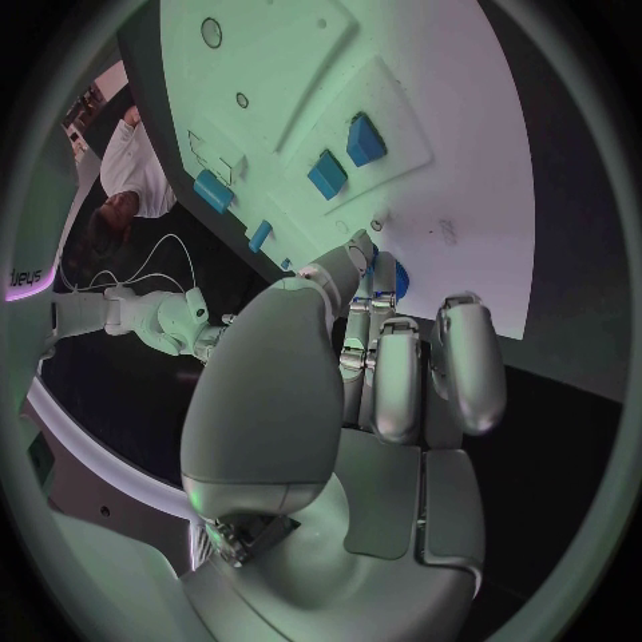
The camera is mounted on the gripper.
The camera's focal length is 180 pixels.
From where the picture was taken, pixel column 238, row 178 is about one hundred ninety-two millimetres away.
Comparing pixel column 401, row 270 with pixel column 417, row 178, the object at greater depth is pixel column 401, row 270.
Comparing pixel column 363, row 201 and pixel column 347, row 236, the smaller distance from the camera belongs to pixel column 363, row 201.
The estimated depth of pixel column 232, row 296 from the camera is nine hundred forty-two millimetres.
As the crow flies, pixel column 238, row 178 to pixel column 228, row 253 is eight hundred forty millimetres.
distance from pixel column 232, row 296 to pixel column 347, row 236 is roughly nine hundred thirty-three millimetres
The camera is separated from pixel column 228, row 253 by nine hundred millimetres.
